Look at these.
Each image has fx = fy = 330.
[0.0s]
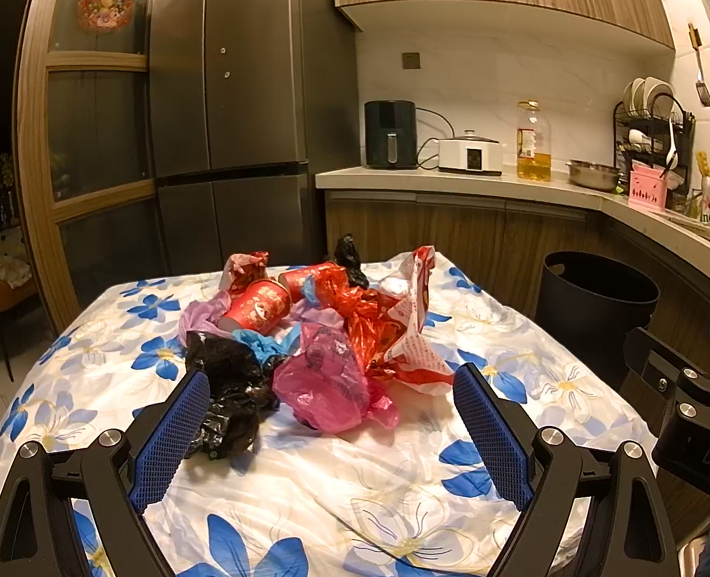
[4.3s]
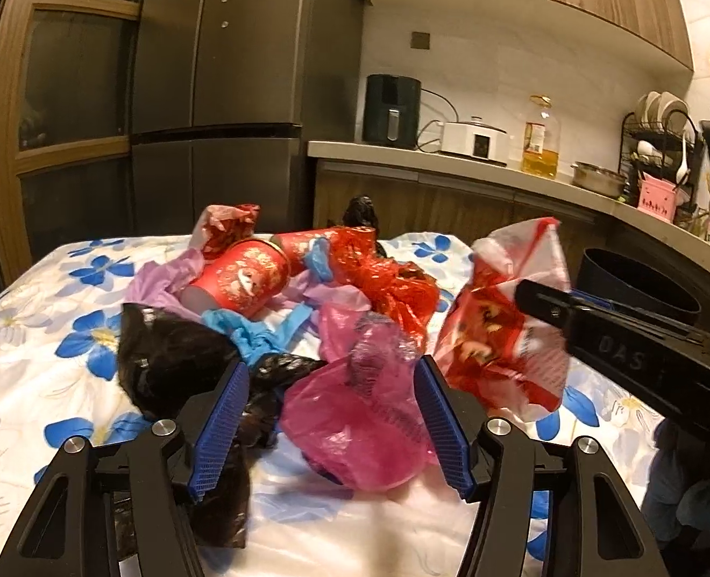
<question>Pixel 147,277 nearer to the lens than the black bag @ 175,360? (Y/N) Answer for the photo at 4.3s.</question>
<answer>N</answer>
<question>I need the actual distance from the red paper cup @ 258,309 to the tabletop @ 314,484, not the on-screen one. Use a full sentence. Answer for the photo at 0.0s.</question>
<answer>The straight-line distance between the red paper cup @ 258,309 and the tabletop @ 314,484 is 222 mm.</answer>
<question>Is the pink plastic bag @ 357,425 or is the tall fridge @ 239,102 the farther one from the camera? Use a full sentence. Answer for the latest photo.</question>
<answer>Comparing the tall fridge @ 239,102 and the pink plastic bag @ 357,425, the more distant object is the tall fridge.</answer>
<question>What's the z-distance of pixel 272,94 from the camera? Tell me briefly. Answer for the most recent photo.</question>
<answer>The camera sees pixel 272,94 at a depth of 769 mm.</answer>
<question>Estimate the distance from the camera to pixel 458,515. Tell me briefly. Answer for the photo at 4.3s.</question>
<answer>Looking through the camera, pixel 458,515 is about 142 mm away.</answer>
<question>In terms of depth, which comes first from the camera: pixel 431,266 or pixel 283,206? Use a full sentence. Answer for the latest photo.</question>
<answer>Pixel 431,266 and pixel 283,206 differ in depth, and the closer of them is pixel 431,266.</answer>
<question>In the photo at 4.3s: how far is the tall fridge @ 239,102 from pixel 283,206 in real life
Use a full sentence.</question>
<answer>The tall fridge @ 239,102 lies at a distance from pixel 283,206 of about 344 mm.</answer>
